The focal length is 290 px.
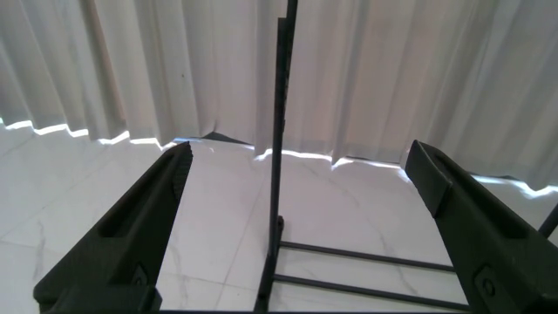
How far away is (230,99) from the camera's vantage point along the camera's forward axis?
4.681ft

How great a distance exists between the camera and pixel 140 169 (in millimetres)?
1311

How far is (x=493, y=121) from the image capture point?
128.9 centimetres

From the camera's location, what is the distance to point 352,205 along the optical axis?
1.223m

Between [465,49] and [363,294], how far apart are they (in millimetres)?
1038

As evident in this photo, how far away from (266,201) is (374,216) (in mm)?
453

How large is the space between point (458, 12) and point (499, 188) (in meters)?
0.862

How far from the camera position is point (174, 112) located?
1.483 meters

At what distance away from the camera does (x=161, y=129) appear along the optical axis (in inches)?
58.26

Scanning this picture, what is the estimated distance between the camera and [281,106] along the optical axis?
2.117ft

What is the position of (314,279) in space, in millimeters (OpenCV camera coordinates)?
(118, 387, 901)

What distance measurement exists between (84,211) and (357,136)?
4.086 feet

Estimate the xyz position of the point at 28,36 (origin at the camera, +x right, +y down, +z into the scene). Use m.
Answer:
(-1.202, -0.591, 1.348)

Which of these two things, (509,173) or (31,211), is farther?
(509,173)

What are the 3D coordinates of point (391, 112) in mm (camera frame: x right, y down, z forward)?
(546, -217, 1346)

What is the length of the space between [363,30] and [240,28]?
0.516m

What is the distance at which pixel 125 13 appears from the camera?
122.1 centimetres

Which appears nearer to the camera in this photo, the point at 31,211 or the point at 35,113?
the point at 31,211

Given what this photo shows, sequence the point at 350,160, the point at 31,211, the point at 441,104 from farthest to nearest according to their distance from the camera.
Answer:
the point at 350,160
the point at 441,104
the point at 31,211

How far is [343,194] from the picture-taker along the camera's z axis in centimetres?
127.6

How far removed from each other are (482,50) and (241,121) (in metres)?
1.098

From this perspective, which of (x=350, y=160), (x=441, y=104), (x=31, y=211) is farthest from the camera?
(x=350, y=160)
